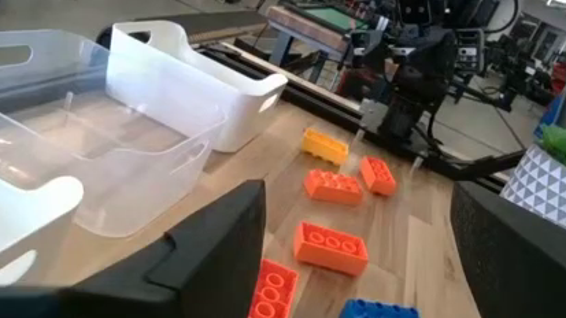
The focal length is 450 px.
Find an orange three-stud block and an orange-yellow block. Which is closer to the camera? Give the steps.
Orange three-stud block: at (330, 250), depth ≈ 38.6 cm
Orange-yellow block: at (333, 188), depth ≈ 49.9 cm
Compare the depths: 38.6 < 49.9
Closer to the camera: orange three-stud block
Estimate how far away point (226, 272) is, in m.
0.076
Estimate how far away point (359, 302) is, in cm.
34.1
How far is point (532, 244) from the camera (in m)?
0.073
